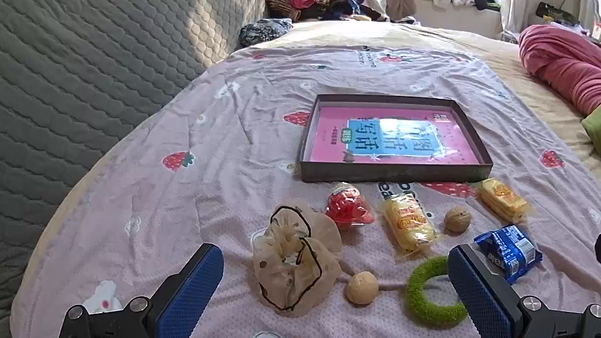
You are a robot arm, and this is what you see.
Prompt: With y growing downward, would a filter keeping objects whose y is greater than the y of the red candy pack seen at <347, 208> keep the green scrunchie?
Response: Yes.

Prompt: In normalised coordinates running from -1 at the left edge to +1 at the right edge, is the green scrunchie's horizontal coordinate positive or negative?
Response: Positive.

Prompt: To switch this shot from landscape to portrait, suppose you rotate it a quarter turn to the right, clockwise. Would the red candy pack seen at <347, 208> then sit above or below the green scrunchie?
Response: Above.

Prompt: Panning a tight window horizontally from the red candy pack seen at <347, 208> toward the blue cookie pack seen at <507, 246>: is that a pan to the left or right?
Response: Right.

